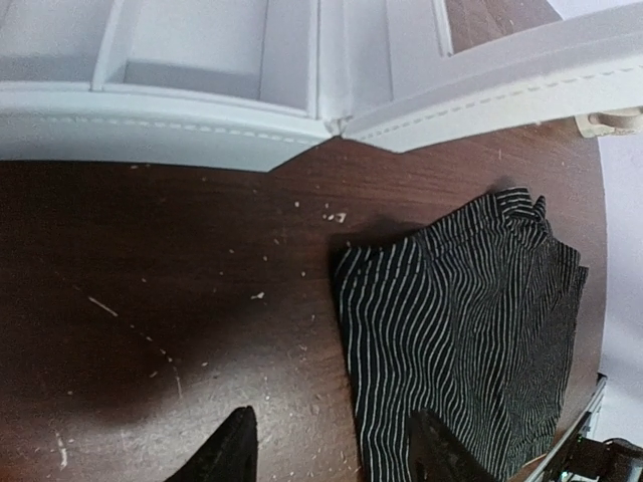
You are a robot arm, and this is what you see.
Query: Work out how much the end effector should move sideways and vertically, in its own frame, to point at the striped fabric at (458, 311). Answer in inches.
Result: right: 2.9 in, then down: 1.0 in
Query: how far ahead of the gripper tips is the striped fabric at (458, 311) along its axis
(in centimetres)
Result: roughly 9.5 cm
